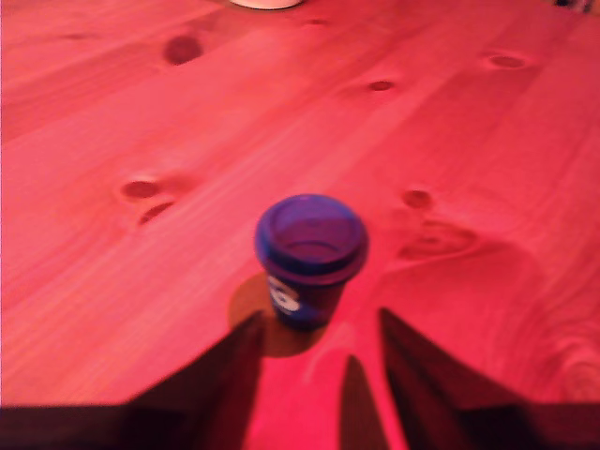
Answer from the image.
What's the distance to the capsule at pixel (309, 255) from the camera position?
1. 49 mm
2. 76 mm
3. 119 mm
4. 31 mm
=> 3.
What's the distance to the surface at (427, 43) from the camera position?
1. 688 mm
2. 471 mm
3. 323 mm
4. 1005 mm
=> 3.
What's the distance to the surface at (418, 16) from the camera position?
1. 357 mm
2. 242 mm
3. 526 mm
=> 1.
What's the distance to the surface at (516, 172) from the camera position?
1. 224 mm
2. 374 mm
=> 1.
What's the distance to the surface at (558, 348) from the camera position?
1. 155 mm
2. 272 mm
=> 1.
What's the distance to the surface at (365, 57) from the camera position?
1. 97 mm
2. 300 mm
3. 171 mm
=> 2.
